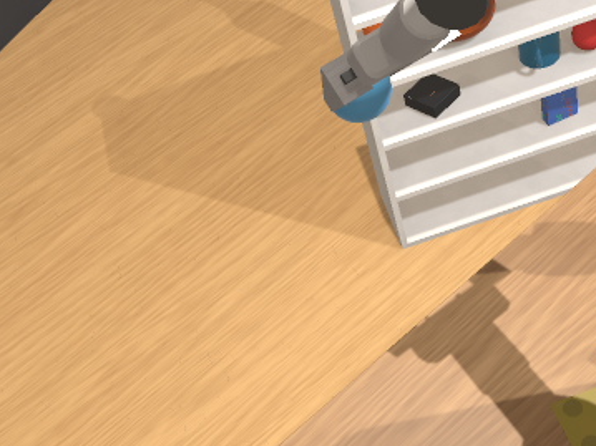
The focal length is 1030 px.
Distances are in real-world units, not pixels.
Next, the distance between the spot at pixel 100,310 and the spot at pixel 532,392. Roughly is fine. 154 centimeters
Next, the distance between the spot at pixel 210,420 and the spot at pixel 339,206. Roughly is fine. 60 centimeters
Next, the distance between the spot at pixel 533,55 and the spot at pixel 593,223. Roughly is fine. 104 centimeters
